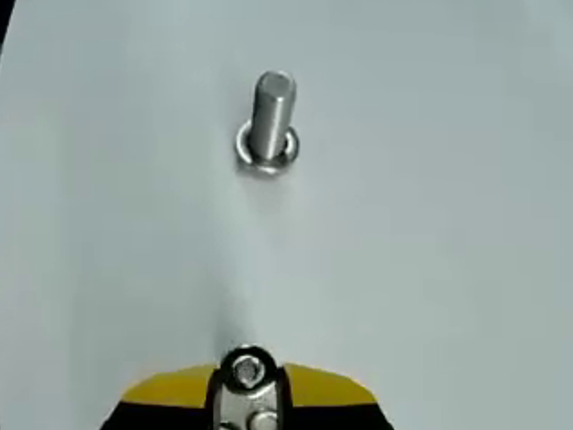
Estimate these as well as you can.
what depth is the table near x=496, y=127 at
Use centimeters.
27.1 cm.
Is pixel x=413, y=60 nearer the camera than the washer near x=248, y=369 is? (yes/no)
No.
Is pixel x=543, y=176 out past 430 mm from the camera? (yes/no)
No.
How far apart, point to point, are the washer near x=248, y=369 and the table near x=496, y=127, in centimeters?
26.3 cm.
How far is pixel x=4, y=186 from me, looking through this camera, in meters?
0.196 m.
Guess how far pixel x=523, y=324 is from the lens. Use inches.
8.3 in.
